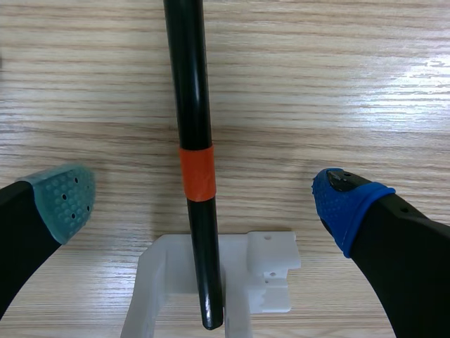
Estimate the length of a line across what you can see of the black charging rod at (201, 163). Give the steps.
Real span ≈ 1.3 cm
Edges: (181, 165), (214, 162)
Span in the image = √((214 − 181)² + (165 − 162)²) = 33 px
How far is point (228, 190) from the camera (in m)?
0.146
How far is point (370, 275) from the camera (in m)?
0.086
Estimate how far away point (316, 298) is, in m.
0.204
